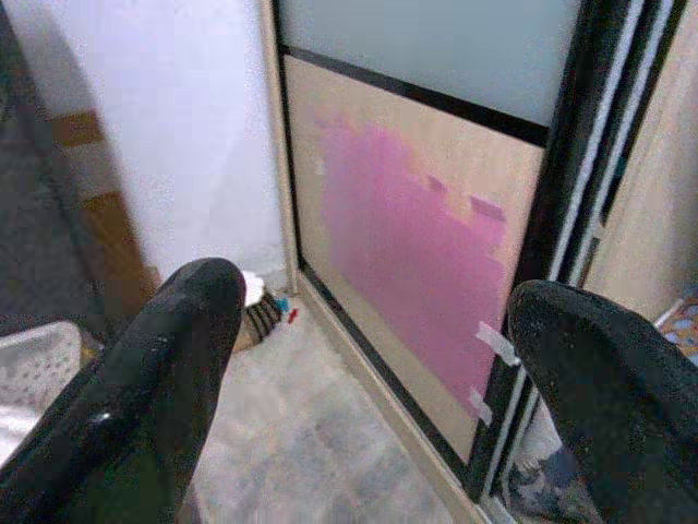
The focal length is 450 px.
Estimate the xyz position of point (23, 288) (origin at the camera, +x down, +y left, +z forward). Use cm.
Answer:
(3.9, 48.7, 65.0)

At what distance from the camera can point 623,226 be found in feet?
1.857

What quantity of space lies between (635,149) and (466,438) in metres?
0.512

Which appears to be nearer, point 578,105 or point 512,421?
point 578,105

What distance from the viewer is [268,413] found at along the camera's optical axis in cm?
99.5

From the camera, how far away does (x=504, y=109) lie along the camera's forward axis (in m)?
0.503

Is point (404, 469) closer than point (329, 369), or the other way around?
point (404, 469)

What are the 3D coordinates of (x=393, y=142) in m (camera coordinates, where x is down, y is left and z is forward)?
(-0.190, -0.063, 0.705)

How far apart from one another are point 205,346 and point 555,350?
0.214ft

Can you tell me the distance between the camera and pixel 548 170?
0.463 meters

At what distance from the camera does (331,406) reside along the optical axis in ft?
3.305

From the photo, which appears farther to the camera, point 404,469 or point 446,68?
point 404,469

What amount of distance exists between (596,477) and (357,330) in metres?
0.999

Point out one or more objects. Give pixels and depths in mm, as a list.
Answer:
- small brush (260,311): 1179 mm

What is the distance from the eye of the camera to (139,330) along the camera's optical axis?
0.224 feet

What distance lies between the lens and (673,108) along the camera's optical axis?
0.484 meters

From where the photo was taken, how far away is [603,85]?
0.398 metres

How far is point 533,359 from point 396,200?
0.662 meters
